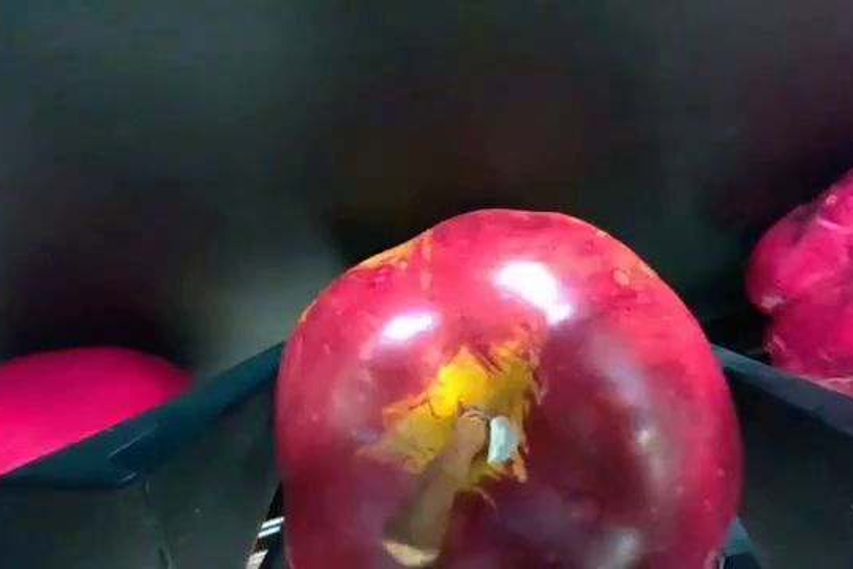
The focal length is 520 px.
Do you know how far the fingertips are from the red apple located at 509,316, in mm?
42
